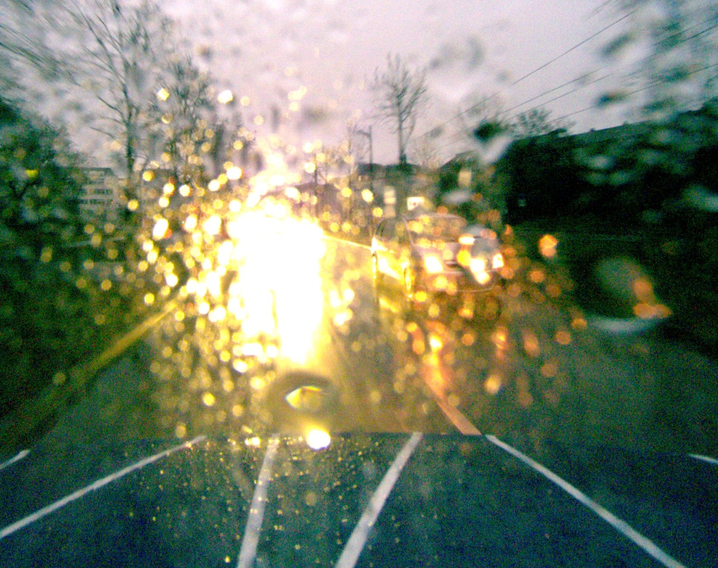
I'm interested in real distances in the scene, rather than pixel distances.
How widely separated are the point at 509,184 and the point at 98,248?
4326 cm

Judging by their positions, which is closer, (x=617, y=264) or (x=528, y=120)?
(x=617, y=264)

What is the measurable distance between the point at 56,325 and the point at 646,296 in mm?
9725

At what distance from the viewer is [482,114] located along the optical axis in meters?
30.3

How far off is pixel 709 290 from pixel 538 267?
3576mm

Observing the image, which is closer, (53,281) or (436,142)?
(53,281)

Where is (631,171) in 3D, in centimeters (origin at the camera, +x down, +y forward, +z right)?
(-1022, 4140, 2335)

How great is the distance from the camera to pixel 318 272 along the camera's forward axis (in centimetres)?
1292

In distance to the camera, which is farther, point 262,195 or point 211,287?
point 262,195

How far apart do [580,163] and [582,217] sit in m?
8.36

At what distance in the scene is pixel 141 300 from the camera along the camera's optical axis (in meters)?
8.05

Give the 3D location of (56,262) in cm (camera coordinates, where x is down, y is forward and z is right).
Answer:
(-64, 1338, -1090)

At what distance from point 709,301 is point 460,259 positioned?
3.71 meters

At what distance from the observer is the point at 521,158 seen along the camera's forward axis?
51642 millimetres

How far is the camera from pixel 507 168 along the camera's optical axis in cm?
5180

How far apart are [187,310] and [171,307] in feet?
1.01

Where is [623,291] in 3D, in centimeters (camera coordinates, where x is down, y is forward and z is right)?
(5, 889, 468)

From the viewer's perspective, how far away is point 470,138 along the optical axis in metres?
30.8

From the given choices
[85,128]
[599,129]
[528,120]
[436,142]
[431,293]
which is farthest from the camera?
[599,129]

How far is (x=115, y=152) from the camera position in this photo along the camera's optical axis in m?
22.0

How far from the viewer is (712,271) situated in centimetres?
1212

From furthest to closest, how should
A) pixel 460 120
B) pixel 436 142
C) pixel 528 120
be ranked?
pixel 528 120
pixel 436 142
pixel 460 120

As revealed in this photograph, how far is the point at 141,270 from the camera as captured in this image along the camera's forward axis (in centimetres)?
1298
